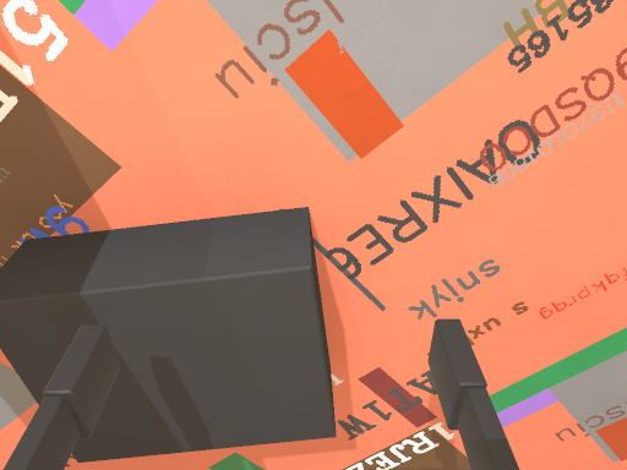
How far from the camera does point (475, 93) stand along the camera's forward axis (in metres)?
0.160

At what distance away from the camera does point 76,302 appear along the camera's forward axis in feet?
0.504

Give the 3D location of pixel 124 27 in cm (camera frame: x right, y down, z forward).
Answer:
(-5.9, -6.4, 14.5)

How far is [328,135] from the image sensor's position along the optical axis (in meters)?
0.167

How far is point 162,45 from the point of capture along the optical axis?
0.488 ft

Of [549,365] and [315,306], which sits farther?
[549,365]

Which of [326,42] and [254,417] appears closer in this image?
[326,42]

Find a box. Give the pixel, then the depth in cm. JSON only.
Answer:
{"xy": [181, 331], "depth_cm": 16.2}

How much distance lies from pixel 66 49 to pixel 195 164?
0.053 metres

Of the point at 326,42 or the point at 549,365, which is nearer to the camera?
the point at 326,42

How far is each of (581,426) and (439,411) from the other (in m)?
0.086

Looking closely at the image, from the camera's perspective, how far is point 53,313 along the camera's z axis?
156mm

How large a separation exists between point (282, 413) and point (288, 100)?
0.121m

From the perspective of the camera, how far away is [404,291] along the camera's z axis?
20.8 centimetres

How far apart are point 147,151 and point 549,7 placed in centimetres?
14.1

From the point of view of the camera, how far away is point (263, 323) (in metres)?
0.161

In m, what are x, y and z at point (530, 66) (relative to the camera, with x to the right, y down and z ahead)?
(0.072, -0.056, 0.156)

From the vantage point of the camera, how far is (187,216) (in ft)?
0.600
